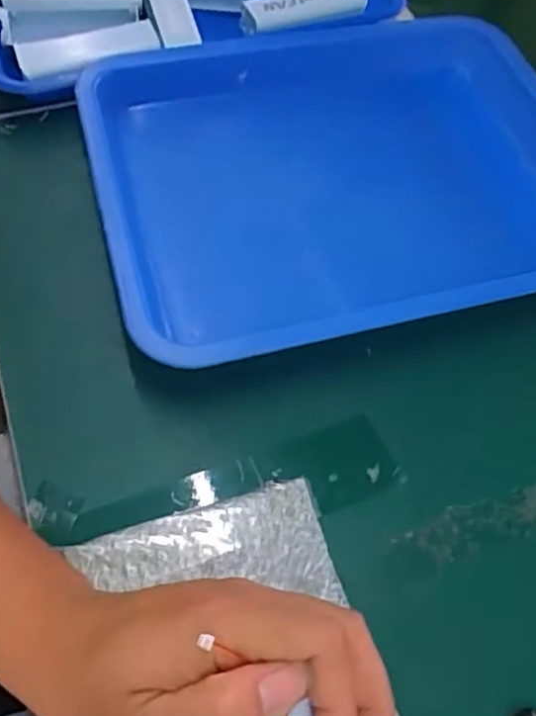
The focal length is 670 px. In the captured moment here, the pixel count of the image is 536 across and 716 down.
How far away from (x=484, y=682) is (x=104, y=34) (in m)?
0.481

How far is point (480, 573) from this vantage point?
33.8cm

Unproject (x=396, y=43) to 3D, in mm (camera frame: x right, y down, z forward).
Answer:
(97, -239, 501)

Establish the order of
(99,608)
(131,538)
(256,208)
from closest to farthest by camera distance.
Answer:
(99,608)
(131,538)
(256,208)

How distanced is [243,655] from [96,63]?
418mm

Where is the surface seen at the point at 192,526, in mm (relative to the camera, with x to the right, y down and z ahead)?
(-37, 83, 338)

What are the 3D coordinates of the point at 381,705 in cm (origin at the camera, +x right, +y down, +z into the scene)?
(4.2, 12.8, 25.3)

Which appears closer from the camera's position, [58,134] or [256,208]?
[58,134]

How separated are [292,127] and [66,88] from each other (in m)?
0.180

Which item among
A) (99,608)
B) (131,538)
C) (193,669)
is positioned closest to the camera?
(193,669)

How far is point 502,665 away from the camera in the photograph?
1.048 ft

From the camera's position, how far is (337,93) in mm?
526

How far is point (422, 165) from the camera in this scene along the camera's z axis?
56.8 cm

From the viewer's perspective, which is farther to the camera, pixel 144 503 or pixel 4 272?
pixel 4 272

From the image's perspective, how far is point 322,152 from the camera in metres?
0.562

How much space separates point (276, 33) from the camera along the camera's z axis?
19.51 inches

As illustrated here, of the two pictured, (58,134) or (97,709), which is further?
(58,134)

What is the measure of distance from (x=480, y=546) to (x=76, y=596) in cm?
19.7

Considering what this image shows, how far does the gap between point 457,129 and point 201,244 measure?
0.826ft

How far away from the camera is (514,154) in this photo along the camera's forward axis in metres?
0.562

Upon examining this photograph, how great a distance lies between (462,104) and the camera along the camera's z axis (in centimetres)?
53.8

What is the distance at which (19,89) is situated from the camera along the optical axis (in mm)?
473

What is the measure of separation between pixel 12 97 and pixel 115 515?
319mm
